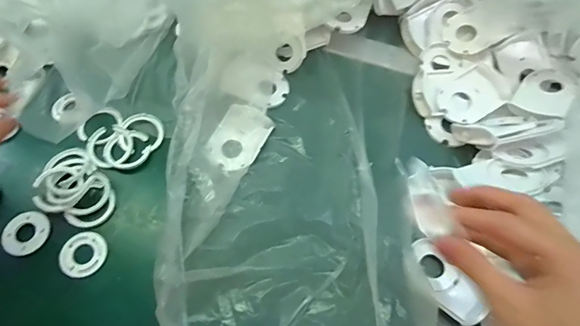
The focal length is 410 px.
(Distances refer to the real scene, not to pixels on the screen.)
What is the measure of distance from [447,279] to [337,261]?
0.347 feet

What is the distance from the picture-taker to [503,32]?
1.634 ft

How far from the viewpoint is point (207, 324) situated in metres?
0.38

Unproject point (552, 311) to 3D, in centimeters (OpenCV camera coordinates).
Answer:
(14.6, 8.3, 23.8)

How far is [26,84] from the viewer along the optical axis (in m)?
0.46

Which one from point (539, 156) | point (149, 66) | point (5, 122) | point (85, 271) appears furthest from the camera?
point (149, 66)

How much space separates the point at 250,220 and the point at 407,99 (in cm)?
24.2

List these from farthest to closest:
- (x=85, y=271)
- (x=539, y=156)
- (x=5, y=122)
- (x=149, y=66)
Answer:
(x=149, y=66) > (x=539, y=156) > (x=85, y=271) > (x=5, y=122)

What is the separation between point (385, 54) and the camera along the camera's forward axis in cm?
55.3

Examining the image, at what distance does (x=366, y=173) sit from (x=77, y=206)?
308mm

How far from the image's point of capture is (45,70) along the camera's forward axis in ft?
1.59

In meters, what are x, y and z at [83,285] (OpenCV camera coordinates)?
(-0.203, 0.120, 0.392)

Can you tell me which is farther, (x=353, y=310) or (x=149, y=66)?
(x=149, y=66)

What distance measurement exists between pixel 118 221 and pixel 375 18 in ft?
1.37

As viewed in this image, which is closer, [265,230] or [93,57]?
[265,230]

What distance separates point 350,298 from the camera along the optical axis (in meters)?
0.38

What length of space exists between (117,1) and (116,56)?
67 millimetres

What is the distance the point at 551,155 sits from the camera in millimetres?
428

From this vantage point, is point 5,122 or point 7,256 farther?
point 7,256

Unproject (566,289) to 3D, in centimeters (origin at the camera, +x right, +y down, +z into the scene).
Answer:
(15.2, 7.0, 23.6)

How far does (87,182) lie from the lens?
0.42 m

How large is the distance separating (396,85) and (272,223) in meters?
0.24

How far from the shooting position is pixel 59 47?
0.47 metres
